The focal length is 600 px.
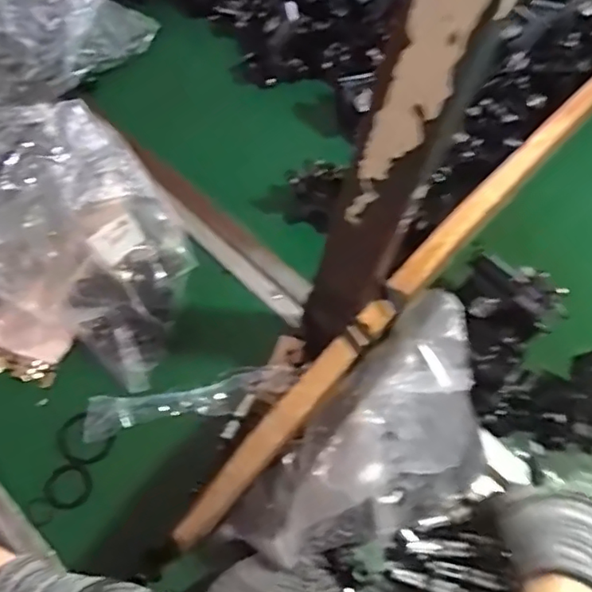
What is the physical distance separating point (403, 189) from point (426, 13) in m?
0.100

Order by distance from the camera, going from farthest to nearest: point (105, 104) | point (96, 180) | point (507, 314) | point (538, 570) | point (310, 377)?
point (105, 104), point (507, 314), point (96, 180), point (310, 377), point (538, 570)

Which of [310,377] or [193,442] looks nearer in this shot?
[310,377]

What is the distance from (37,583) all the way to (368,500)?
0.214 meters

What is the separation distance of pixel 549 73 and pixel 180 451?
0.535 m

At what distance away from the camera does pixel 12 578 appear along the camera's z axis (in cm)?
27.6

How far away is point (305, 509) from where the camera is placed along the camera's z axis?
1.314 feet

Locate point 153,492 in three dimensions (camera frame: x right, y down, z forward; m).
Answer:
(-0.101, 0.138, 0.423)

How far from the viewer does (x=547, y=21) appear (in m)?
0.631

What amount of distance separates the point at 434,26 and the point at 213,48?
18.57 inches

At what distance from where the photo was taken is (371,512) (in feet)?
1.350

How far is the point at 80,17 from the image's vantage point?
1.811 feet

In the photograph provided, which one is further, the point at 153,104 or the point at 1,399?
the point at 153,104

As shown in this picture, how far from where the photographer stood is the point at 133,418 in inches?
17.52

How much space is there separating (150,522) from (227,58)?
479 millimetres

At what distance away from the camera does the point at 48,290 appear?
472mm

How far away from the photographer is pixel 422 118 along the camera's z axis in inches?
10.50

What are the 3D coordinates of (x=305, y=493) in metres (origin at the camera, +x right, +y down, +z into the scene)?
(0.005, 0.129, 0.400)

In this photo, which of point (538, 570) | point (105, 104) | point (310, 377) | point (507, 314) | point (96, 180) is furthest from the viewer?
point (105, 104)

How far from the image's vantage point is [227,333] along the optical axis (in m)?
0.498

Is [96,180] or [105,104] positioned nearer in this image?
[96,180]

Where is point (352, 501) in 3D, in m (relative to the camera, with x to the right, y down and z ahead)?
(0.037, 0.136, 0.407)
